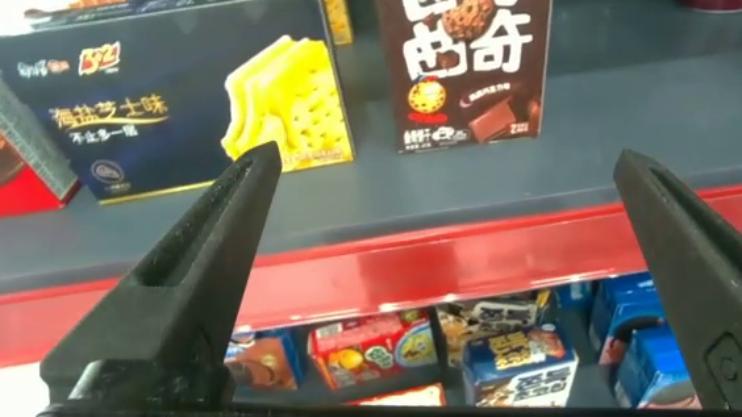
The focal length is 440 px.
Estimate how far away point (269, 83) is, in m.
0.238
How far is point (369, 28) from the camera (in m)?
0.422
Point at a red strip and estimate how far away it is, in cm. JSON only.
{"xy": [451, 266], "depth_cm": 23.4}
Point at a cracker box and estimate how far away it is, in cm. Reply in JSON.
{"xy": [176, 88], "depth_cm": 23.4}
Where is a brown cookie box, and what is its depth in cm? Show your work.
Location: (467, 41)
Edge pixels: (384, 48), (547, 48)
Span in pixels = 547 - 384 = 163 px
Physical span ~ 9.1 cm
Depth = focal length * physical span / span in pixels = 440 * 9.1 / 163 = 24.6 cm
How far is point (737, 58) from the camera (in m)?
0.341
